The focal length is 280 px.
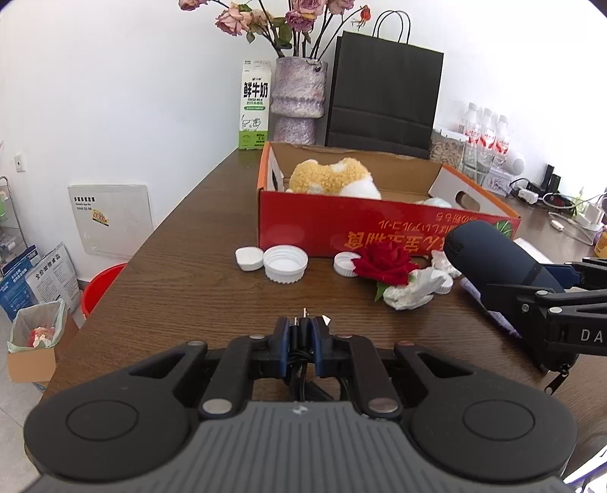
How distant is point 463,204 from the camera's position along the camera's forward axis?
0.41m

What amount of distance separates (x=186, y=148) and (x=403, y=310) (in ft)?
2.58

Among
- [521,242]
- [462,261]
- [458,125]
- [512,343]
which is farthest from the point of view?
[458,125]

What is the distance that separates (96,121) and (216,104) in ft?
1.52

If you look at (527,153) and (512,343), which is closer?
(512,343)

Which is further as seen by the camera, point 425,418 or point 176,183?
point 176,183

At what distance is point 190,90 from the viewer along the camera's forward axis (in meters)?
0.67

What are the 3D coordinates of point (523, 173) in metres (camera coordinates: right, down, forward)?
(0.770, -0.277, 0.729)

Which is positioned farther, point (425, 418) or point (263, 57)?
point (263, 57)

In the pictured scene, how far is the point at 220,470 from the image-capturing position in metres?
0.04

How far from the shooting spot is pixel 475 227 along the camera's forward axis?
181 millimetres

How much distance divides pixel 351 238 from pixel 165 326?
192 mm

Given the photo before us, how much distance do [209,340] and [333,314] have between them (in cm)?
10.1

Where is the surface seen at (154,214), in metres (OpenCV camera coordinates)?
(-0.518, -0.139, 0.904)

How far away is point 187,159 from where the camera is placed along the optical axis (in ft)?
2.61

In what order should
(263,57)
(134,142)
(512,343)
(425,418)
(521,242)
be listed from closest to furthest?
(425,418) → (512,343) → (521,242) → (263,57) → (134,142)

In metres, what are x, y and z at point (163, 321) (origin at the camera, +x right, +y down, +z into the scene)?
(-0.111, 0.055, 0.205)

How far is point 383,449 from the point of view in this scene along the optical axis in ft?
0.14

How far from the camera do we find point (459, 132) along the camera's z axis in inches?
26.41

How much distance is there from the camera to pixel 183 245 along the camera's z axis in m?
0.30

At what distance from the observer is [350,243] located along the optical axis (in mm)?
285

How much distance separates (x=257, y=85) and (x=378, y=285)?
578mm

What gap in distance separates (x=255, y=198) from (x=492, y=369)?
37.1 centimetres
